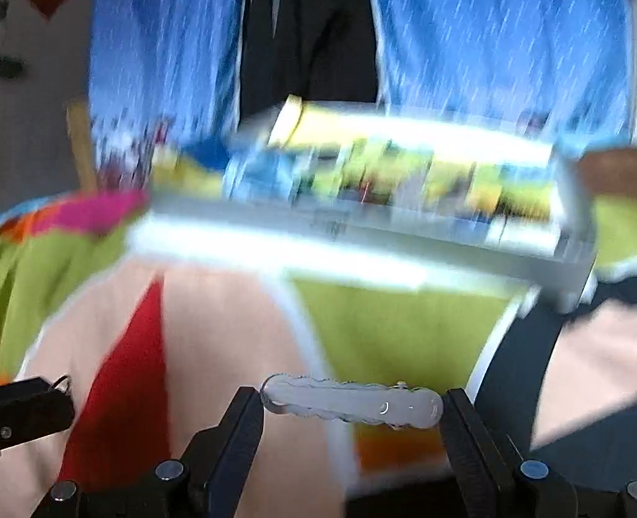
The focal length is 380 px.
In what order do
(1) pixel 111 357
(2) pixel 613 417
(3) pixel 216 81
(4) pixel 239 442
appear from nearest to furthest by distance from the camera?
(4) pixel 239 442 → (2) pixel 613 417 → (1) pixel 111 357 → (3) pixel 216 81

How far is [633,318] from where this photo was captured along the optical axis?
19.2 cm

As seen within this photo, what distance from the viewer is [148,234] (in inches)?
12.01

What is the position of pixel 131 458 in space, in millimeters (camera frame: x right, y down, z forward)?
(-123, 122, 197)

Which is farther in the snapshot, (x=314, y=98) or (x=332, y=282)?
(x=314, y=98)

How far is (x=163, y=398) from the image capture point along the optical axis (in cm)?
21.9

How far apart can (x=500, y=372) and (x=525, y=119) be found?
2.766ft

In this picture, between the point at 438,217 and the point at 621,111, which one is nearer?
the point at 438,217

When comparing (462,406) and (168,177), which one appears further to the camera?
(168,177)

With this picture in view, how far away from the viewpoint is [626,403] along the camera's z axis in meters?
0.139

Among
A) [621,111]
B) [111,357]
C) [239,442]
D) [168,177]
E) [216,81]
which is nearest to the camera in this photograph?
[239,442]

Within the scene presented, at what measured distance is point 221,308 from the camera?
246 mm

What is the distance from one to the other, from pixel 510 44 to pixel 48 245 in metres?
1.007

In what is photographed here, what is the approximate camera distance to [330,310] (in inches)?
8.87

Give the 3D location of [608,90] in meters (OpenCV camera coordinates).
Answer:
(0.685, -0.440, 0.659)

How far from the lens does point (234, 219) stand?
0.279 m

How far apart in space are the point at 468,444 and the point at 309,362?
138mm

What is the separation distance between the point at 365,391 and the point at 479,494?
4.5 centimetres

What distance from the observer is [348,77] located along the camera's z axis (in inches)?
38.56

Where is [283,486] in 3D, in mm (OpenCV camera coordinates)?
(-21, 121, 179)

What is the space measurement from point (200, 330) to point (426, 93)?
83.9 cm

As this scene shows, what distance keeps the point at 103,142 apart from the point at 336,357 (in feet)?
4.250

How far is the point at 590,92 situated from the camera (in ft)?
2.222
